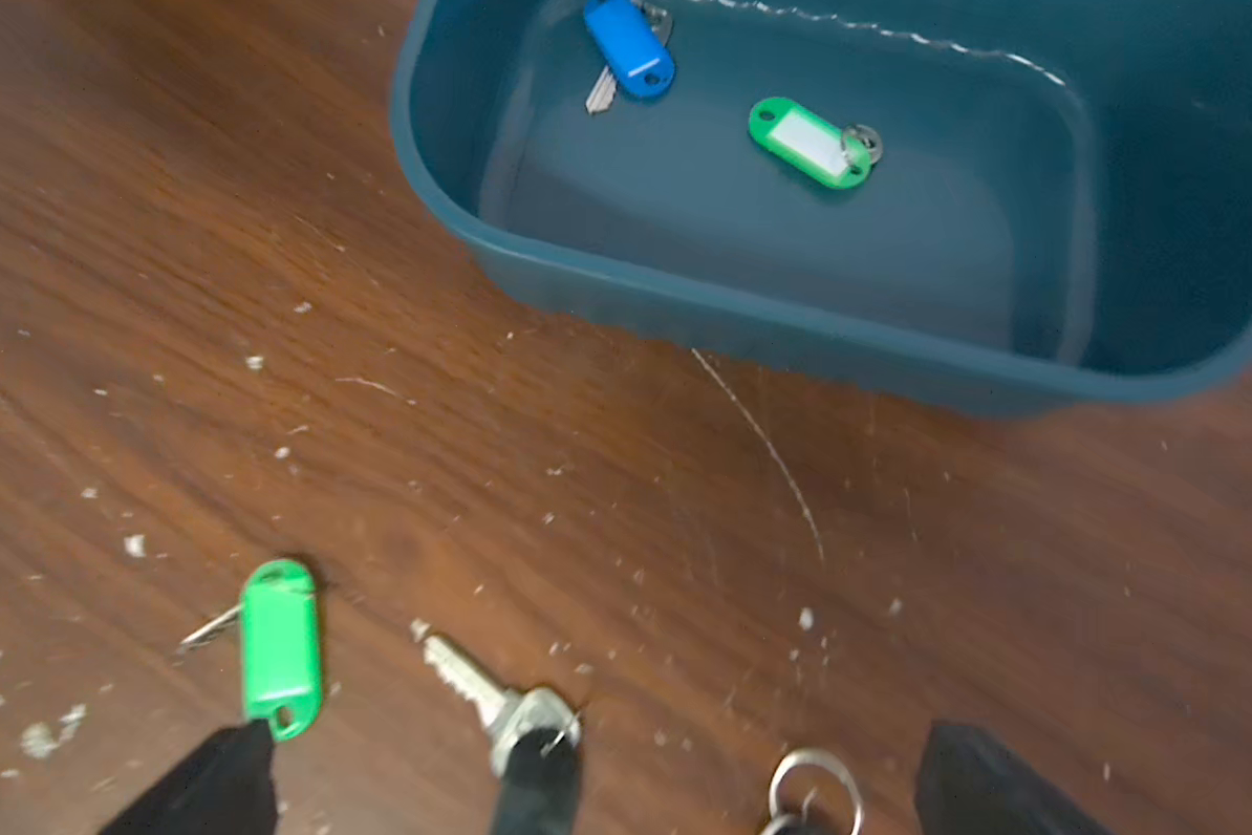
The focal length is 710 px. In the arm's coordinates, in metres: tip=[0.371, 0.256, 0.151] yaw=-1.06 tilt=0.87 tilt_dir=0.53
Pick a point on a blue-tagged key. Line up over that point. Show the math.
Blue-tagged key: at (645, 69)
Where the gripper would land: (573, 727)
Error right in the picture ≈ 0.029 m
Error up in the picture ≈ 0.223 m
Picture right, in the arm's axes = (cos(yaw), sin(yaw)) = (cos(-1.06), sin(-1.06)) = (0.489, -0.872)
Picture up, in the arm's axes = (-sin(yaw), cos(yaw)) = (0.872, 0.489)
Move = error right × picture right + error up × picture up = 0.029 × (0.489, -0.872) + 0.223 × (0.872, 0.489) = (0.209, 0.084) m
Target = tip + move = (0.371, 0.256) + (0.209, 0.084) = (0.580, 0.340) m
Length of the move = √(0.209² + 0.084²) = 0.225 m
Lined up already (within 0.02 m)? 0.225 ≥ 0.02, so no
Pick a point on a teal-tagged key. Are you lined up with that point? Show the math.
Teal-tagged key: at (826, 152)
Where the gripper would land: (573, 727)
Error right in the picture ≈ 0.095 m
Error up in the picture ≈ 0.183 m
Picture right, in the arm's axes = (cos(yaw), sin(yaw)) = (cos(-1.06), sin(-1.06)) = (0.489, -0.872)
Picture up, in the arm's axes = (-sin(yaw), cos(yaw)) = (0.872, 0.489)
Move = error right × picture right + error up × picture up = 0.095 × (0.489, -0.872) + 0.183 × (0.872, 0.489) = (0.206, 0.007) m
Target = tip + move = (0.371, 0.256) + (0.206, 0.007) = (0.577, 0.263) m
Length of the move = √(0.206² + 0.007²) = 0.206 m
Lined up (within 0.02 m)? 0.206 ≥ 0.02, so no
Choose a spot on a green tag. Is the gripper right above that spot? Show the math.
Green tag: at (281, 616)
Where the gripper would land: (573, 727)
Error right in the picture ≈ -0.093 m
Error up in the picture ≈ 0.028 m
Picture right, in the arm's axes = (cos(yaw), sin(yaw)) = (cos(-1.06), sin(-1.06)) = (0.489, -0.872)
Picture up, in the arm's axes = (-sin(yaw), cos(yaw)) = (0.872, 0.489)
Move = error right × picture right + error up × picture up = -0.093 × (0.489, -0.872) + 0.028 × (0.872, 0.489) = (-0.021, 0.095) m
Target = tip + move = (0.371, 0.256) + (-0.021, 0.095) = (0.350, 0.351) m
Length of the move = √((-0.021)² + 0.095²) = 0.097 m
Lined up (within 0.02 m)? 0.097 ≥ 0.02, so no
